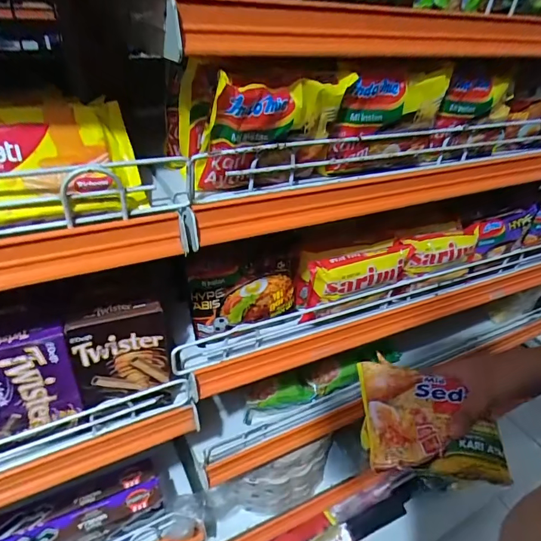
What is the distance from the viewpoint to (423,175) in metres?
0.452

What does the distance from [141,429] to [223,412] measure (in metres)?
0.199

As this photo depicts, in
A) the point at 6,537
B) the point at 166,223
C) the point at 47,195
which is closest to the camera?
the point at 47,195

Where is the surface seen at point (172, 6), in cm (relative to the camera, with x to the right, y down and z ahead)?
(-6.0, -16.2, 25.0)

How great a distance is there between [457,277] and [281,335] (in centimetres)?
28.6

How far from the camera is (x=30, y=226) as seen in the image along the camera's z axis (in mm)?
293

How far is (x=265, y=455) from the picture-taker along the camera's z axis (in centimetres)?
61.7

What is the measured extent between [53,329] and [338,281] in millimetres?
298

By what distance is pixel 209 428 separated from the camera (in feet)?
2.054

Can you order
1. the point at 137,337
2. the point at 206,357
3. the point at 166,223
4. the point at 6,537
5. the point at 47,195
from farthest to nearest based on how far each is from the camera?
the point at 6,537, the point at 206,357, the point at 137,337, the point at 166,223, the point at 47,195

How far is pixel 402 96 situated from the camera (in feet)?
1.254

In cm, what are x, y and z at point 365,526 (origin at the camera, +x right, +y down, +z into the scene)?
(25.6, 68.9, 109.6)

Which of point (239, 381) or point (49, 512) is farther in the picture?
point (49, 512)

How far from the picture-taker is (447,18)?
33.3cm

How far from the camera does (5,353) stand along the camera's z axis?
0.352 metres

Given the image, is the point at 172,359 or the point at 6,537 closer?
the point at 172,359

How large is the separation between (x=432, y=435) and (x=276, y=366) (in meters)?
0.185

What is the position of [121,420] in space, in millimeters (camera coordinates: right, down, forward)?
(-162, 162, 442)

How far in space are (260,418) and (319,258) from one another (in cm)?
29.5

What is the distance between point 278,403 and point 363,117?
0.431 meters

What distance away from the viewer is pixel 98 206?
12.23 inches

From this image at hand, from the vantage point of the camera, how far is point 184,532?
0.634 m

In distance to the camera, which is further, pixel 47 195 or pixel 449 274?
pixel 449 274
